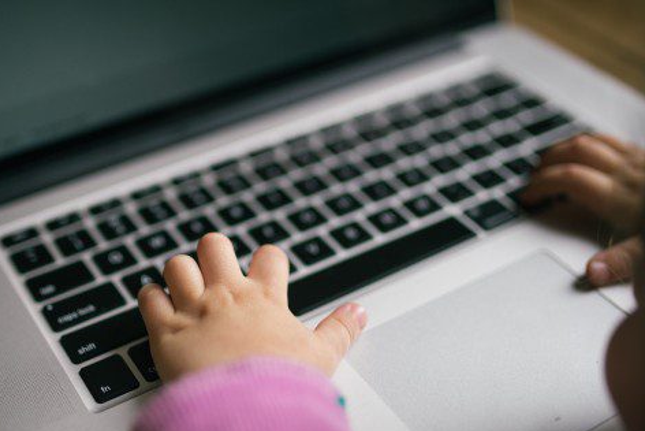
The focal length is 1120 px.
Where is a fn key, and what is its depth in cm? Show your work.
Location: (108, 379)
Edges: (84, 379), (135, 378)
Size in pixels = √((135 − 84)² + (379 − 378)²) = 51 px
Actual size ≈ 1.7 cm
Depth = focal length × actual size ÷ size in pixels = 1120 × 1.7 ÷ 51 = 37.3 cm
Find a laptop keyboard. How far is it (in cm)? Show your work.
Location: (293, 208)
Edges: (30, 303), (571, 122)
Size in pixels = √((571 − 30)² + (303 − 122)²) = 570 px
Actual size ≈ 21.9 cm
Depth = focal length × actual size ÷ size in pixels = 1120 × 21.9 ÷ 570 = 43.0 cm
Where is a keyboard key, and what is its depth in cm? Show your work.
Location: (373, 264)
Edges: (290, 301), (465, 226)
Size in pixels = √((465 − 290)² + (301 − 226)²) = 190 px
Actual size ≈ 6.9 cm
Depth = focal length × actual size ÷ size in pixels = 1120 × 6.9 ÷ 190 = 40.7 cm
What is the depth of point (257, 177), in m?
0.45
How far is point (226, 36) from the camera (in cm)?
45.3
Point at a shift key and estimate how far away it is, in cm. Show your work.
Location: (104, 335)
Edges: (64, 350), (142, 320)
Size in pixels = √((142 − 64)² + (350 − 320)²) = 84 px
Actual size ≈ 2.9 cm
Depth = focal length × actual size ÷ size in pixels = 1120 × 2.9 ÷ 84 = 38.7 cm
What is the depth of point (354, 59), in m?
0.48
